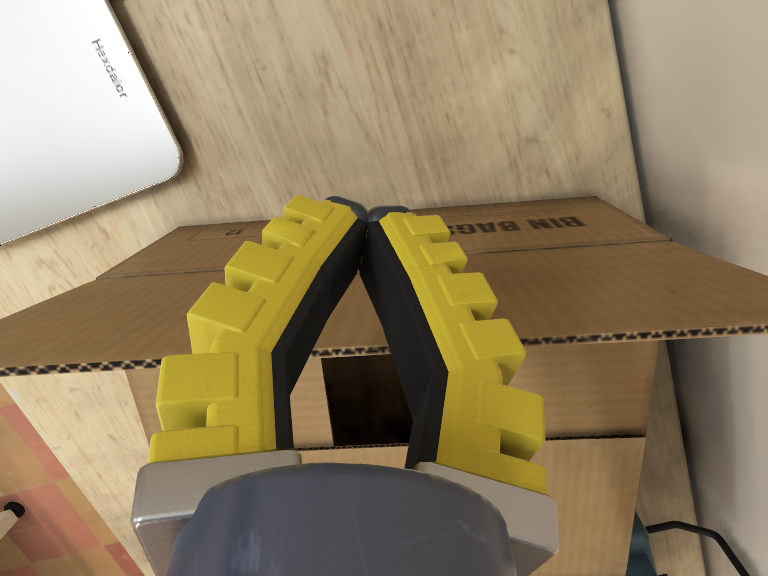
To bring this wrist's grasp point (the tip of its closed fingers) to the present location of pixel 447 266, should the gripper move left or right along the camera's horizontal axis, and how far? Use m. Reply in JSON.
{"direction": "right", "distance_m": 0.020}

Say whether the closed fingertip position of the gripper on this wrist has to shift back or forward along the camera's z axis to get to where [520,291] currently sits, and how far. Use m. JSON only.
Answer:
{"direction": "forward", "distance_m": 0.084}

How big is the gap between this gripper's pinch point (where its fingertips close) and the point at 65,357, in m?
0.124

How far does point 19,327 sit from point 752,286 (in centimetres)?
30.3

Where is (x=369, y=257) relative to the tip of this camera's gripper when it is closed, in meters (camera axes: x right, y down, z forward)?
(0.002, -0.003, 0.002)

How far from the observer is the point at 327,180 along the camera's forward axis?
39.9 cm

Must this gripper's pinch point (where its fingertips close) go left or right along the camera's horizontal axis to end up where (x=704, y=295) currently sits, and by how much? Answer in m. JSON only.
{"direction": "right", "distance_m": 0.126}

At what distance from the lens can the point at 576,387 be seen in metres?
0.319

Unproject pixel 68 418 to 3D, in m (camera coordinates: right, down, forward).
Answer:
(-0.321, 0.133, 0.500)

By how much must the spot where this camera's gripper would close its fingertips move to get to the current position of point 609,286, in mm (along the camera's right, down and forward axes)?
(99, 4, 82)

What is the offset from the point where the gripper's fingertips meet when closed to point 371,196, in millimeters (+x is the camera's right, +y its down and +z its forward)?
(-5, -70, 280)

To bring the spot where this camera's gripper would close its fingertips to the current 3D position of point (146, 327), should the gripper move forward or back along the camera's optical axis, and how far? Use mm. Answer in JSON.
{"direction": "forward", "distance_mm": 78}

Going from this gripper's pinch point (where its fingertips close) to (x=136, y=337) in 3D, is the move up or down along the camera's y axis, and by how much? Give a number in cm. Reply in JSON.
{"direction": "down", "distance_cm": 2.4}

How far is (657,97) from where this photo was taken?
0.328 metres

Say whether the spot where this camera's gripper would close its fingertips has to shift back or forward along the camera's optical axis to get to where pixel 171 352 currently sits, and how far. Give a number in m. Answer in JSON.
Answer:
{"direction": "forward", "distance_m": 0.049}

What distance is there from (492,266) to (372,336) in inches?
4.11

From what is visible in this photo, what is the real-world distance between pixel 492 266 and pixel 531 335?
0.095 m

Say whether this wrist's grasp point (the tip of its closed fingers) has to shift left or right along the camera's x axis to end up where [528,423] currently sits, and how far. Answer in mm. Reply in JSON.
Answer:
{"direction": "right", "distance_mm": 30}

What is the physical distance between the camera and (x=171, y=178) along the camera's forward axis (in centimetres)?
38.7

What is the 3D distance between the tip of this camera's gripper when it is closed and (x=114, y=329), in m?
0.133
